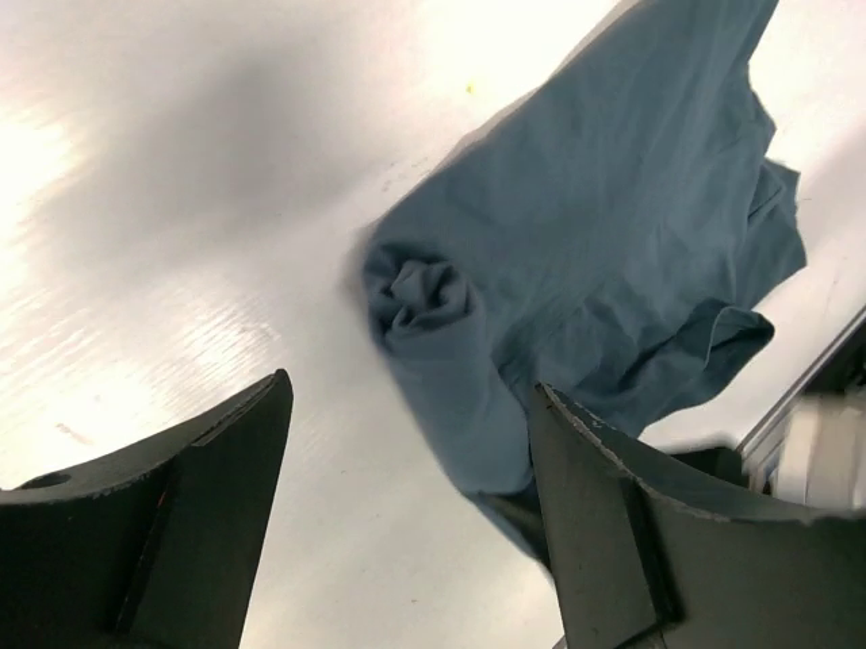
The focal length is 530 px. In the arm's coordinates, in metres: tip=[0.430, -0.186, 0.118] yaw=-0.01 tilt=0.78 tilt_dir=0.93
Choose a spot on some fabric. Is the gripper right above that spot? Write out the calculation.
Fabric: at (593, 253)
Going straight down, the gripper lands at: (303, 311)
Gap right in the picture ≈ 0.156 m
Gap up in the picture ≈ 0.019 m
Picture right, in the arm's axes = (cos(yaw), sin(yaw)) = (cos(-0.01), sin(-0.01)) = (1.000, -0.010)
Picture up, in the arm's axes = (-sin(yaw), cos(yaw)) = (0.010, 1.000)
Move = gap right × picture right + gap up × picture up = 0.156 × (1.000, -0.010) + 0.019 × (0.010, 1.000) = (0.156, 0.017) m
New position = tip + move = (0.430, -0.186) + (0.156, 0.017) = (0.586, -0.169) m
Length of the move = √(0.156² + 0.017²) = 0.157 m
Lined up (within 0.02 m)? 0.157 ≥ 0.02, so no
